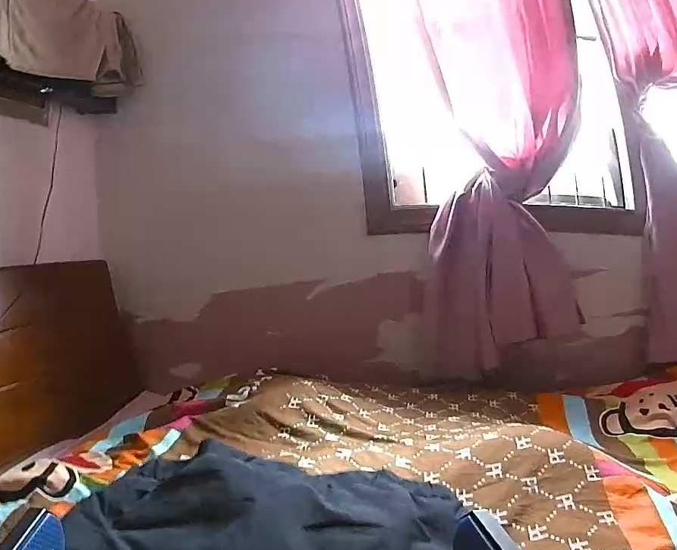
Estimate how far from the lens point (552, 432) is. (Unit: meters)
~0.717 meters
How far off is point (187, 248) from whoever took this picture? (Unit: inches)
~56.8 inches
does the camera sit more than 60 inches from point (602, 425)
Nope
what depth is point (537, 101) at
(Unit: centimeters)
~121.5 centimeters
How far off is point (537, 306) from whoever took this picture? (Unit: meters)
~1.233 meters
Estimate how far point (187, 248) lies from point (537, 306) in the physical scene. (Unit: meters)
~1.070 meters
